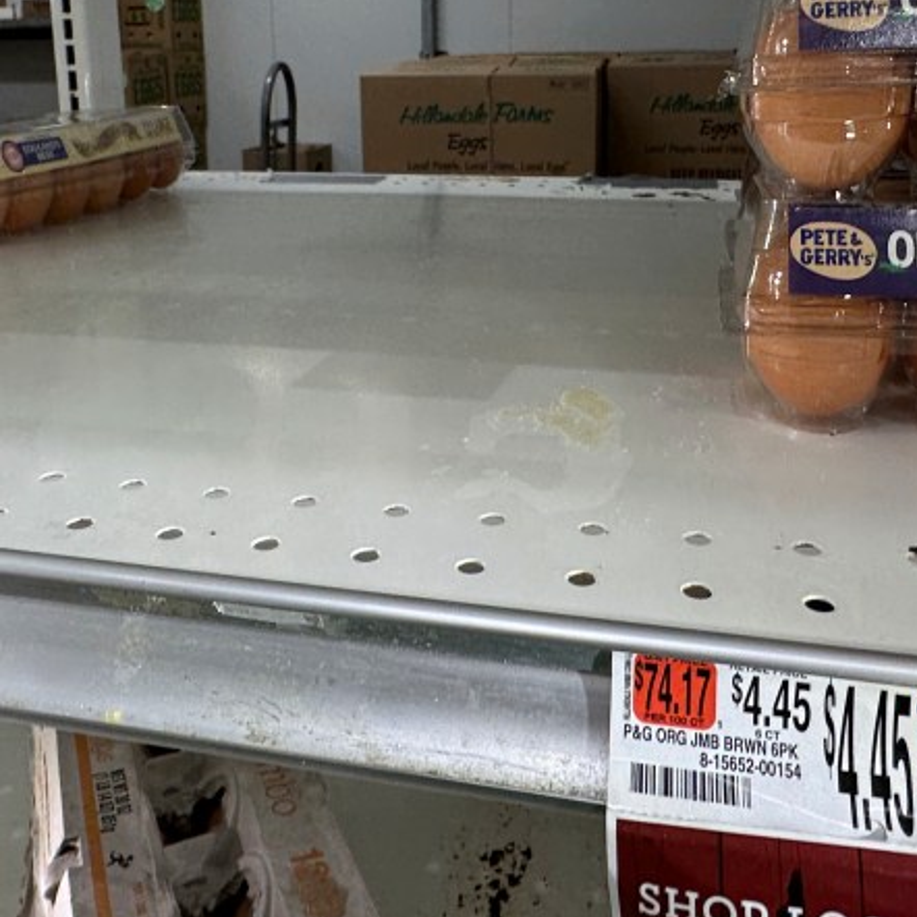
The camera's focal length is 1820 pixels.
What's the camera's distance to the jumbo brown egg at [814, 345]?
55.9 cm
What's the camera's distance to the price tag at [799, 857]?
44.3 cm
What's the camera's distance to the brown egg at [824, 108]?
54.4 cm
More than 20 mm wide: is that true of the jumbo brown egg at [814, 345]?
yes
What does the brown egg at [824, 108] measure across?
4.9 cm
